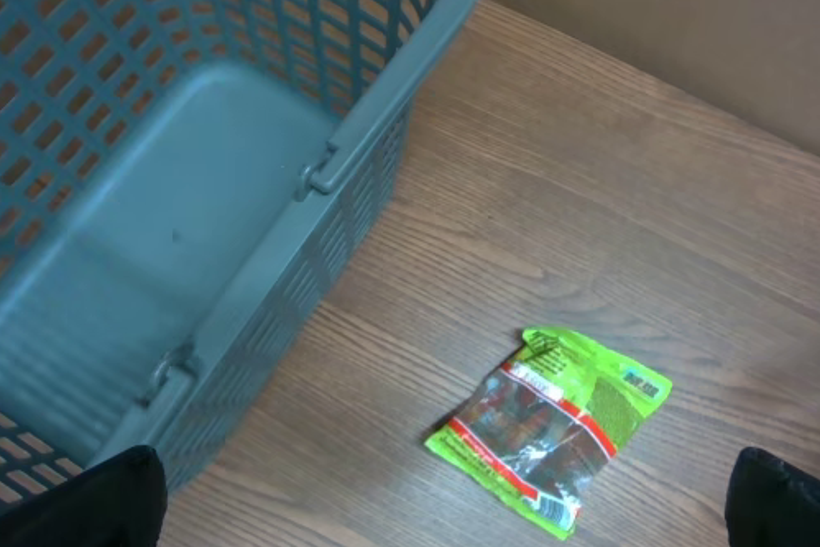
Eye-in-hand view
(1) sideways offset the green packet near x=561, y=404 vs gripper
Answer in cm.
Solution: 10.1 to the right
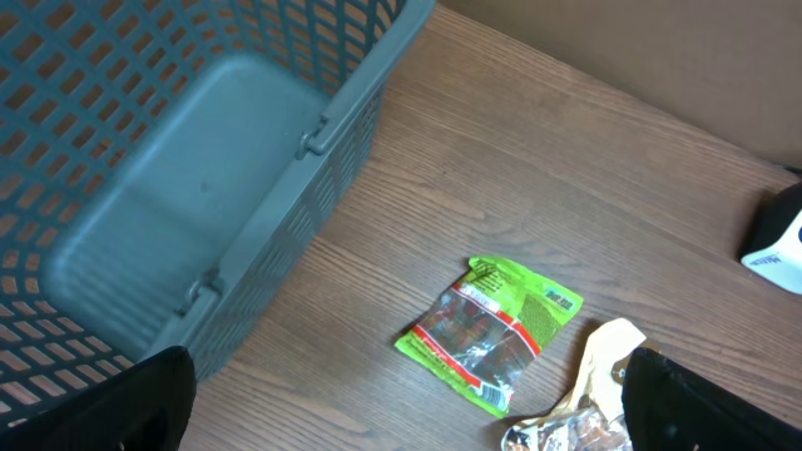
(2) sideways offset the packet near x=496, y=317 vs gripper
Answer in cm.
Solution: 10.1 to the right
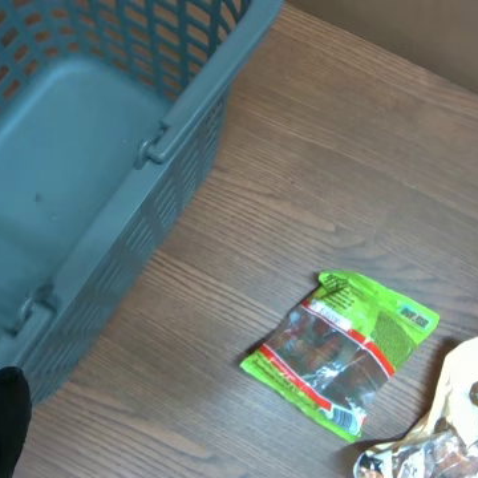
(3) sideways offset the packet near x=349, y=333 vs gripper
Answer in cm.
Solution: 10.1 to the right
